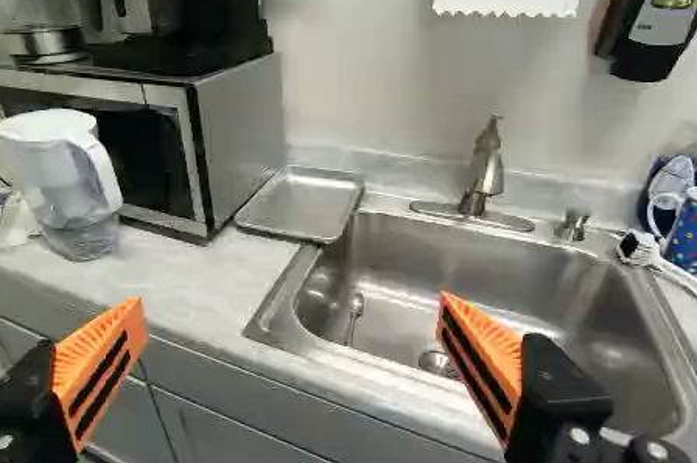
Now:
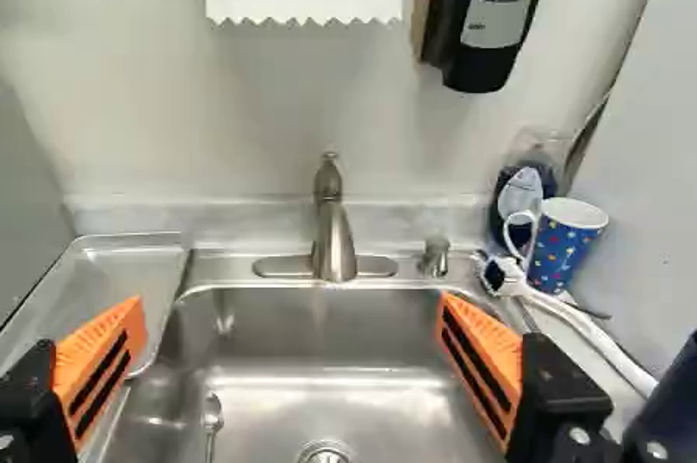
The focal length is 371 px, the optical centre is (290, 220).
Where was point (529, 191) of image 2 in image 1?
[681, 179]
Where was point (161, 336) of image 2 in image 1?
[342, 228]
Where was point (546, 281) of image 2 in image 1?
[682, 258]
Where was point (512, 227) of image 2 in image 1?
[658, 210]
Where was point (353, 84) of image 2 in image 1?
[526, 70]
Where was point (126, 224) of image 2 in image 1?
[318, 162]
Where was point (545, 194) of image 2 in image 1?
[696, 182]
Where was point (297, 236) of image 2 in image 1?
[449, 190]
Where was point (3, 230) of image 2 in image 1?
[261, 141]
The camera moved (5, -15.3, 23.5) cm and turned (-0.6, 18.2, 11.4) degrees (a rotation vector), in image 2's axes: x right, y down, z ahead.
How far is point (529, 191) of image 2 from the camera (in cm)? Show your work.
Match in image 1: (681, 179)
Lens distortion: too large to triangulate
Depth by eye ≈ 59.7 cm
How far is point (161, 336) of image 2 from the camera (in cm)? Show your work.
Match in image 1: (342, 228)
Lens distortion: small
With the camera's turn undone = (342, 228) rotated by (0.6, -18.2, -11.4) degrees = (224, 225)
Disparity in y = 225 − 336 = -111 px
Pixels from centre = 225 − 220 = 5 px
Depth = (focal length × move down − pixels from centre × move ahead) ÷ disparity = (371 × (-15.3) − 5 × 23.5) ÷ (-111) = (-5676.3 − 117.5) ÷ (-111) = -5793.8 ÷ (-111) = 52.2 cm
